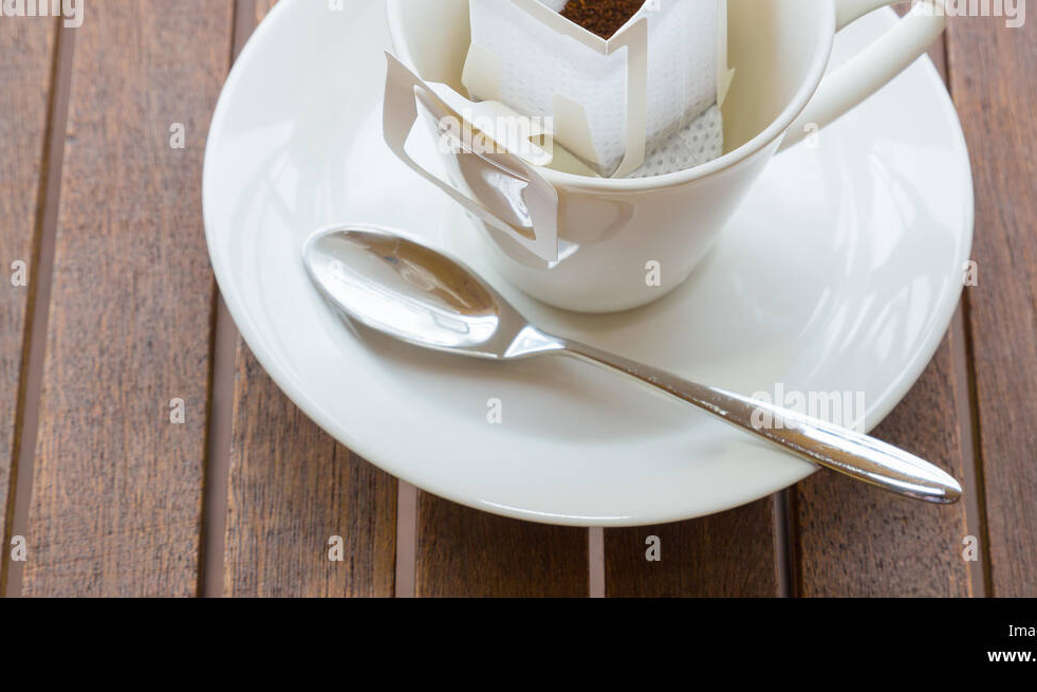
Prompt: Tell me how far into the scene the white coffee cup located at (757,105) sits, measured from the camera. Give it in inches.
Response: 13.3 in

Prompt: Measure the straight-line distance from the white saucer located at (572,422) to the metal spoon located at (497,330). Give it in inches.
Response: 0.9 in

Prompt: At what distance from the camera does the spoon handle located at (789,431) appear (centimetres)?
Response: 32.6 cm

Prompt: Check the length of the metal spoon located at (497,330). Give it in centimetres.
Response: 13.3 cm

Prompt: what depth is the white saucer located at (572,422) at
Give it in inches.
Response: 13.2 in

